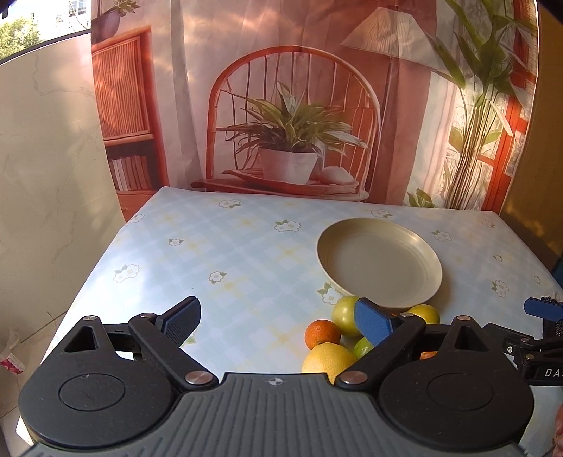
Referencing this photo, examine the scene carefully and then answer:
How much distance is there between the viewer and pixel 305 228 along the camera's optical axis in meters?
0.456

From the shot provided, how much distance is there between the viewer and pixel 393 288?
33.8cm

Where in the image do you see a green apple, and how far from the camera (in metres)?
[347,314], 0.262 metres

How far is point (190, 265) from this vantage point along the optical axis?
14.76 inches

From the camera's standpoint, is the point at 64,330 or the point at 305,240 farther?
the point at 305,240

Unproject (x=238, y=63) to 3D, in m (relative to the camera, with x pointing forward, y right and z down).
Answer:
(0.478, -0.082, -0.378)

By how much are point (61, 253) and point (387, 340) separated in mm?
1076

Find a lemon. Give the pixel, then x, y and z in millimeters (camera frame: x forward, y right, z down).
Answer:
[328, 359], at (208, 45, 106)

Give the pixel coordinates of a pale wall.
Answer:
(53, 159)

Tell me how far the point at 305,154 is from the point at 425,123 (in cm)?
31.6

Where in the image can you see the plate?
(436, 275)

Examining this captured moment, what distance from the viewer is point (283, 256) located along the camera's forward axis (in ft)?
1.300

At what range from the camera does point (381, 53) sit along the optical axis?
43.5 cm

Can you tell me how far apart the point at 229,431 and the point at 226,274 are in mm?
328

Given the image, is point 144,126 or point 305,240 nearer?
point 305,240

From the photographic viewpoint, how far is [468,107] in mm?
476

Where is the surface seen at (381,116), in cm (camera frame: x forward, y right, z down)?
(52.8, 24.4, -27.8)

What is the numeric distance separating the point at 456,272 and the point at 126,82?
0.812 meters

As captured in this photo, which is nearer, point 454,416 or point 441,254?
point 454,416

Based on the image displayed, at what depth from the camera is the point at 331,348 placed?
0.714 feet

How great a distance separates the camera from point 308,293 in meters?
0.338
